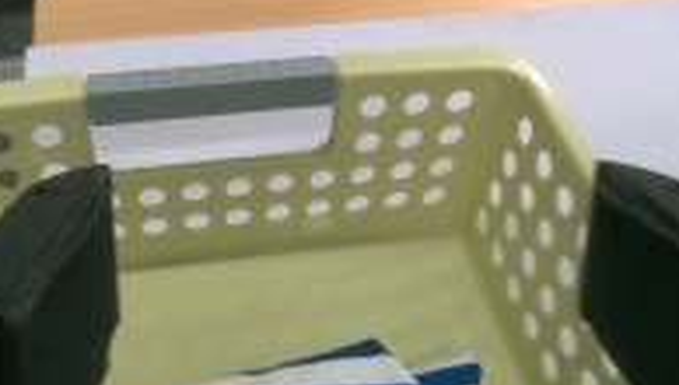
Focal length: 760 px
Prompt: For the spot at (x=677, y=26) and the spot at (x=264, y=320), how much farther from the camera is the first?
Response: Roughly 14.8 centimeters.

Prompt: Need depth of the spot at (x=449, y=355) from the camera.
Response: Roughly 27.4 centimeters.

Prompt: I want to know how far the spot at (x=348, y=162) is from the camera.
Response: Roughly 26.9 centimeters.

Prompt: Is the spot at (x=253, y=246) nearer the camera than the spot at (x=348, y=26), or is it the reverse?
Response: The spot at (x=253, y=246).

Prompt: Not the pixel distance, the real one: how far is the spot at (x=264, y=320) from the spot at (x=341, y=215)?
Response: Roughly 4.9 centimeters.

